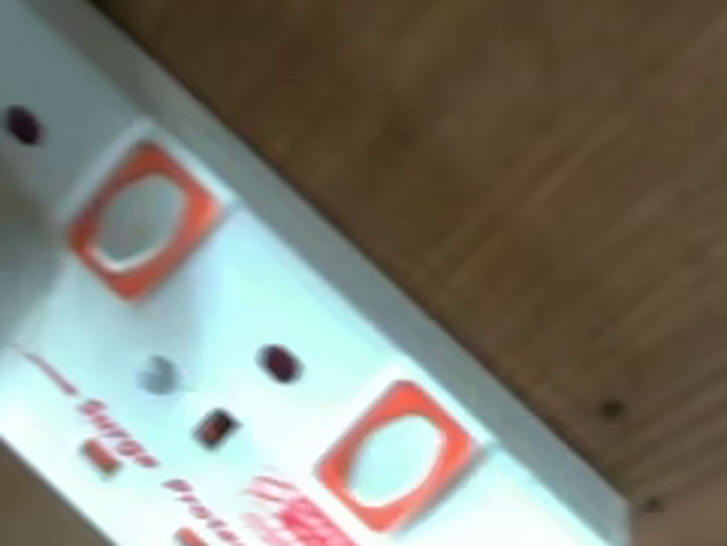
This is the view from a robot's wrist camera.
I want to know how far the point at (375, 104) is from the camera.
approx. 16.0 cm
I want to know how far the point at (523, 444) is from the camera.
approx. 15.7 cm
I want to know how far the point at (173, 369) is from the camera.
approx. 15.4 cm
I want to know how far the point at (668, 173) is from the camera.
approx. 15.2 cm
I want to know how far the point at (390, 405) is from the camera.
approx. 15.1 cm
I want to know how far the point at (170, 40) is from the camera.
approx. 16.5 cm
